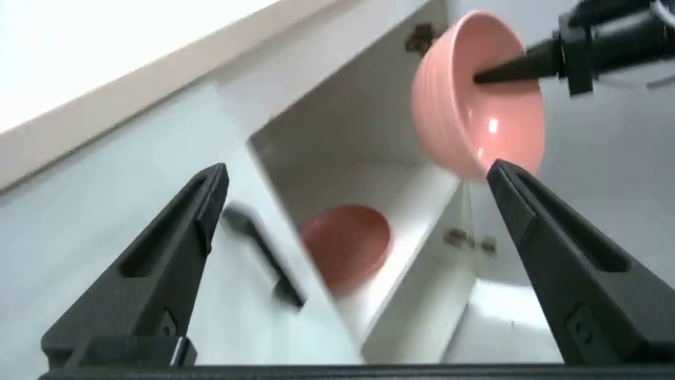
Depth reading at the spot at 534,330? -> 76.1cm.
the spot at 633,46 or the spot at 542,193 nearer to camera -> The spot at 542,193.
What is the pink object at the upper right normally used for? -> Holding or serving food
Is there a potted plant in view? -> No, there isn't.
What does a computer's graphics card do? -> It processes and produces the images that are shown on the screen.
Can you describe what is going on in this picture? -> A pink bowl is held by a dark gripper at the upper right, near an open white cabinet. Another reddish bowl sits inside the cabinet, and the black jaws of the camera's own gripper frame the lower part of the view.
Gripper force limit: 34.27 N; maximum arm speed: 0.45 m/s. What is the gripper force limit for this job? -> 34.27 N
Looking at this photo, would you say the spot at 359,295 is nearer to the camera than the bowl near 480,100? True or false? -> False.
